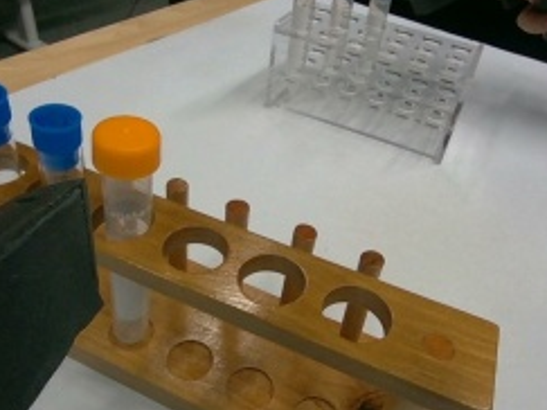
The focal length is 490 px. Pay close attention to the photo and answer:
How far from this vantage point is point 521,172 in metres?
0.38

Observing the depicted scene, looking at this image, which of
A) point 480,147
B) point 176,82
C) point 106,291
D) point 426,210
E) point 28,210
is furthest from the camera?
point 176,82

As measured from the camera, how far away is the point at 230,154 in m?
0.36

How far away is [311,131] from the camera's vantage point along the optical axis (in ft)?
1.30

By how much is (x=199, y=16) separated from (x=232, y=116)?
27.2cm

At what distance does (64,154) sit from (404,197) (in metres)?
0.24

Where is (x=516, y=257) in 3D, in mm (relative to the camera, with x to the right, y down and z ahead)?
(155, 34, 307)

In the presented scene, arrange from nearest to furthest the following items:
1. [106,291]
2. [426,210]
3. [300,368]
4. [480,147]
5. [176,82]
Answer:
1. [300,368]
2. [106,291]
3. [426,210]
4. [480,147]
5. [176,82]

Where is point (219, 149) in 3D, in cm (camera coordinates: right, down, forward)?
(-4.0, -4.1, 36.6)

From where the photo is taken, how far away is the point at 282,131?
391 mm

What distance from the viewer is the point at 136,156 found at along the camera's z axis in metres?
0.15

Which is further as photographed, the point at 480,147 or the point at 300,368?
the point at 480,147

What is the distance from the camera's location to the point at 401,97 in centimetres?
36.2

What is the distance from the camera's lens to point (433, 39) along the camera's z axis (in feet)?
1.30

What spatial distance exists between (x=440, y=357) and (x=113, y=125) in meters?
0.12

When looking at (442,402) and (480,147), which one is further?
(480,147)

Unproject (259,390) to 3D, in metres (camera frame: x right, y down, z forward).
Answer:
(-0.006, 0.079, 0.212)

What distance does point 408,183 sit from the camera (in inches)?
13.99

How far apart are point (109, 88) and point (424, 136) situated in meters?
0.26

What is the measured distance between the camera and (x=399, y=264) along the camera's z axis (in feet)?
0.97

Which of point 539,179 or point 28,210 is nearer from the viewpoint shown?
point 28,210

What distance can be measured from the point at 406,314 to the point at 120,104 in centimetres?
31.4

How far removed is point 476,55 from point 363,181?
13.4cm
